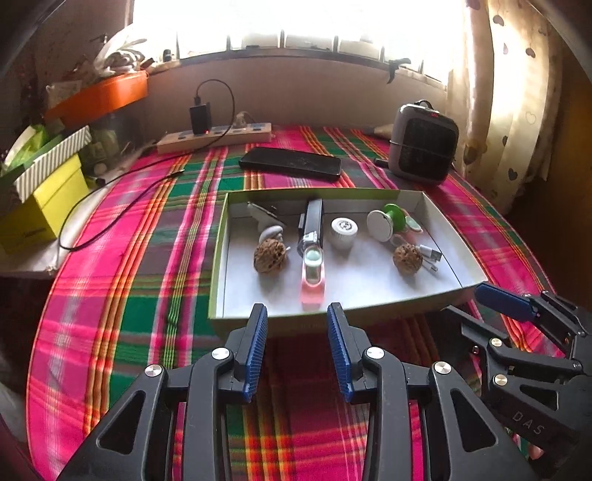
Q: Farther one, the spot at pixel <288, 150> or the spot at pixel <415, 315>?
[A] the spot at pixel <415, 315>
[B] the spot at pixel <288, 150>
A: B
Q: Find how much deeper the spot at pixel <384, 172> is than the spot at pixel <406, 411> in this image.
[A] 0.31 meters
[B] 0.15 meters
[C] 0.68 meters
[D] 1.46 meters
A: A
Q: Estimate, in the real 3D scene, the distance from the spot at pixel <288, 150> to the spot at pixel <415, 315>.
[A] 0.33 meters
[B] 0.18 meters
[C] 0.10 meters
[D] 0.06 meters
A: A
